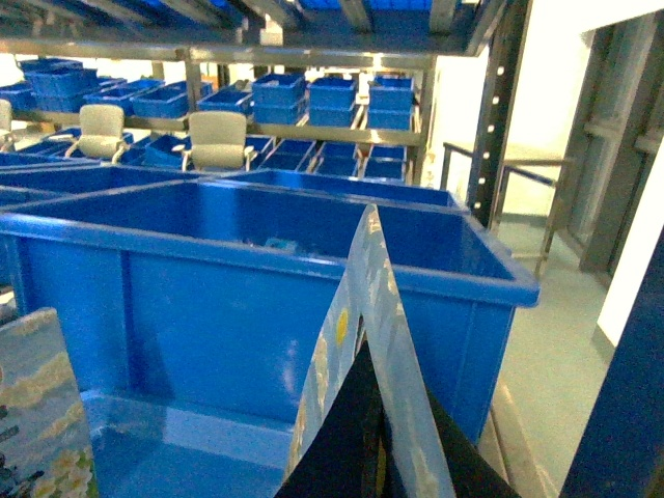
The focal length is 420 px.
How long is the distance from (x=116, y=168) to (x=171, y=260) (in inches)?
33.03

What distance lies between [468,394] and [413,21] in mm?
718

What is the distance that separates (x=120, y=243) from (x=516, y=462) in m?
0.385

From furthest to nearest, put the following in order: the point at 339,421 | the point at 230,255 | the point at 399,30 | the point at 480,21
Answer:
the point at 399,30
the point at 480,21
the point at 230,255
the point at 339,421

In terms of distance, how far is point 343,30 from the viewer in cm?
82.3

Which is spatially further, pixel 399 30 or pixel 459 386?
pixel 399 30

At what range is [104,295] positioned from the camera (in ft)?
1.189

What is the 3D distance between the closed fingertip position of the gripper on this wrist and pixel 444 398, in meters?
0.266

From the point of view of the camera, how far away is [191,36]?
87.0 centimetres

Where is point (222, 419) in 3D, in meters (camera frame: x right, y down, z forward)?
(-0.102, 0.143, 0.360)

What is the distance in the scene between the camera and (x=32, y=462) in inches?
9.56

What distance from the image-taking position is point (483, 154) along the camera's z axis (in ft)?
2.444

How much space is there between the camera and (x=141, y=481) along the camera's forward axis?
1.068 ft

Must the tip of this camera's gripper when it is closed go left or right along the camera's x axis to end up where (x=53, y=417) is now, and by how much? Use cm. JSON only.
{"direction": "left", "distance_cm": 18.5}

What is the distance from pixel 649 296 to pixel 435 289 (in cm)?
14.7

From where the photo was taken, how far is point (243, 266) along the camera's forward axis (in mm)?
329

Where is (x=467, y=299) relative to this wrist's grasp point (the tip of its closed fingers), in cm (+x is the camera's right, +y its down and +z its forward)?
(8.5, 0.9, 20.4)

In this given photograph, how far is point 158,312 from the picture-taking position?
358 millimetres

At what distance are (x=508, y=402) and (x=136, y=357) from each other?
0.389m

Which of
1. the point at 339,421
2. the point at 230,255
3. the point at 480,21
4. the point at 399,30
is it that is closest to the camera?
the point at 339,421

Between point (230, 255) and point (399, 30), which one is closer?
point (230, 255)

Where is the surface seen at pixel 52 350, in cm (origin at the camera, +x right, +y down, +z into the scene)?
(-17.6, 5.8, 25.3)

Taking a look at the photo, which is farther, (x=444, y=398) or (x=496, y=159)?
(x=496, y=159)

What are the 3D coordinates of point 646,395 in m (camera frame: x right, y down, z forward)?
(0.122, 0.056, 0.164)

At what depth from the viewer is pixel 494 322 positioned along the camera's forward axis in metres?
0.311

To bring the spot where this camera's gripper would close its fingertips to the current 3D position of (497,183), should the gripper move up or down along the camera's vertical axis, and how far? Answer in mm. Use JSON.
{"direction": "up", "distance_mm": 156}
